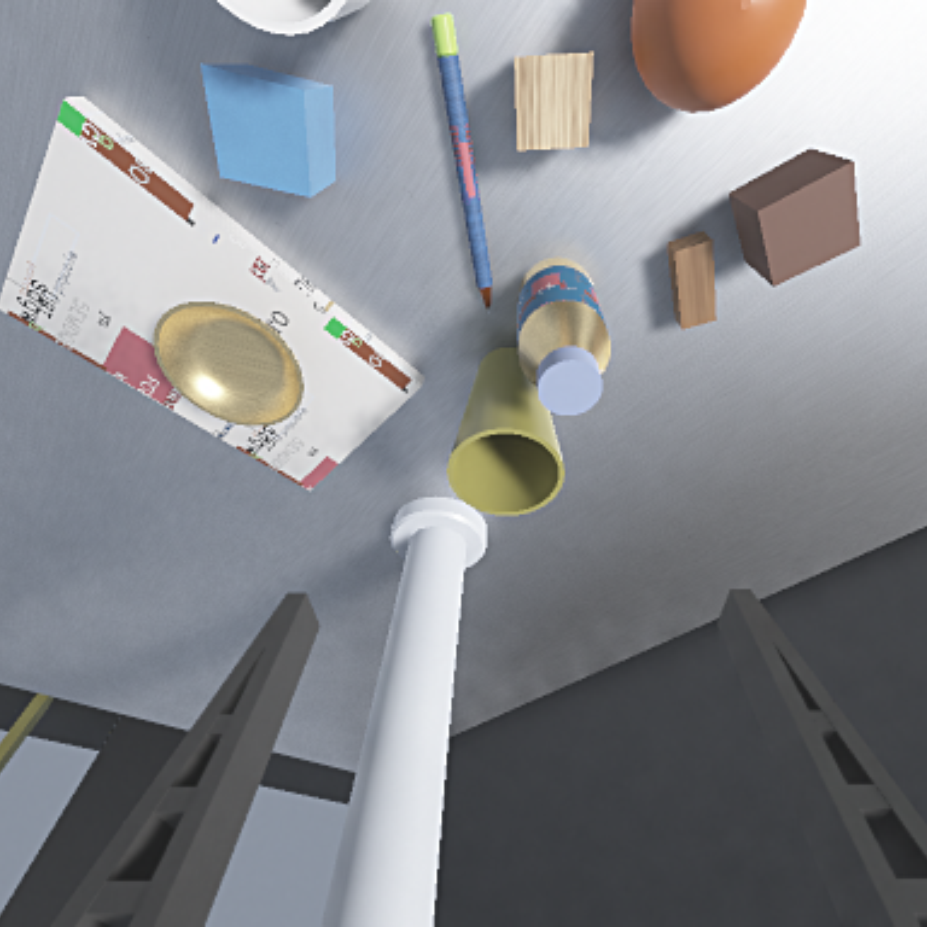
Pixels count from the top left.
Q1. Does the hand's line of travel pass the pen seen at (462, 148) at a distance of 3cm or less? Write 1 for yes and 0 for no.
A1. 0

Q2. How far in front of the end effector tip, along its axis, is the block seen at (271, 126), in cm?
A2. 19.4cm

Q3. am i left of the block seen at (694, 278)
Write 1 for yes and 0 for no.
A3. 1

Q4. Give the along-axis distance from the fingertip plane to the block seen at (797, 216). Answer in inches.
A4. 7.7in

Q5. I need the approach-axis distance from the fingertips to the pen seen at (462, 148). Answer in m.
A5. 0.226m

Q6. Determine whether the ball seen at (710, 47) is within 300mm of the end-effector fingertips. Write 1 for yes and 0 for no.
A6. 1

